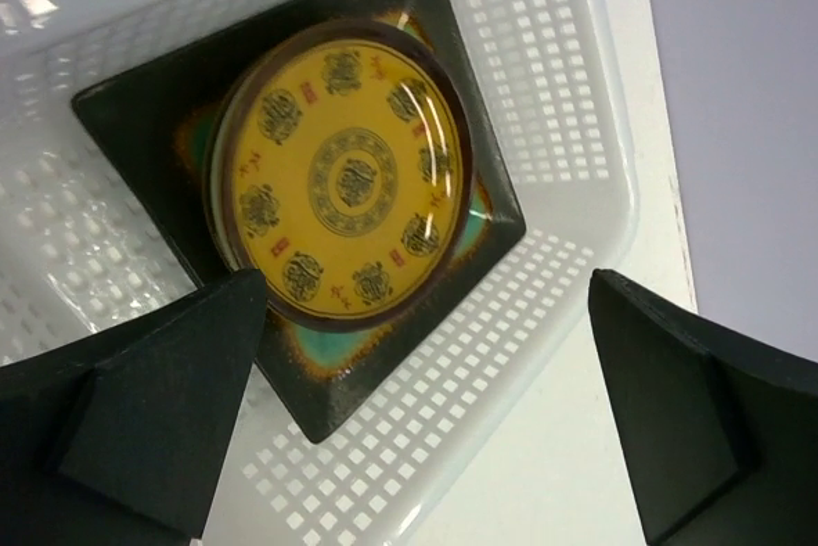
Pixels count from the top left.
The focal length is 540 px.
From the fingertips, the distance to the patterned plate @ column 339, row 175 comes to 12.5 cm.
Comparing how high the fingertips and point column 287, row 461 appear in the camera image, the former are higher.
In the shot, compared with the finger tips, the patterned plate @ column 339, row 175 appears higher.
